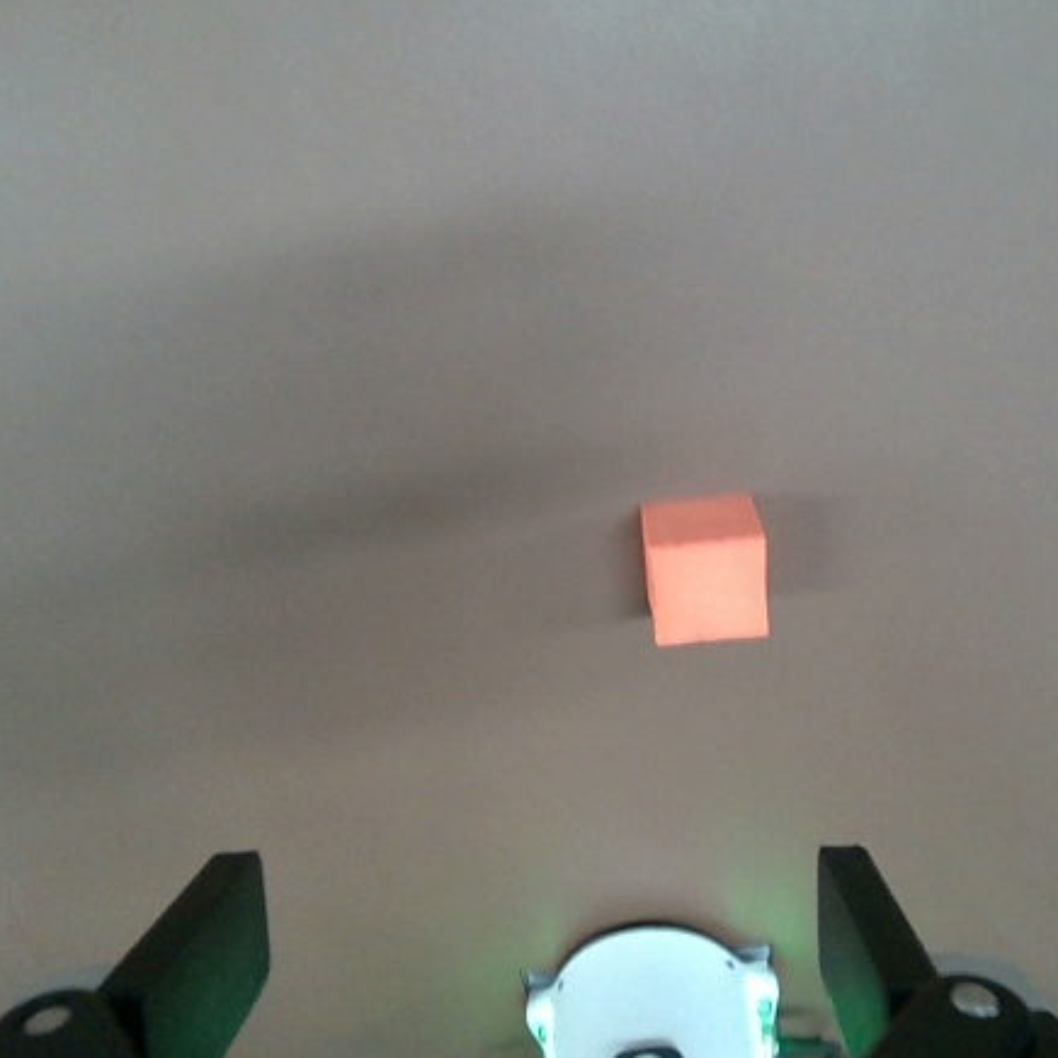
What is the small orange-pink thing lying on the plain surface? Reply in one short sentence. It is a cube-shaped block.
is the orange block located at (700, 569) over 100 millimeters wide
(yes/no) No.
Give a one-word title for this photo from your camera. Cube
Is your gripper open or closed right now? Your gripper is open, with its two fingers spread apart.
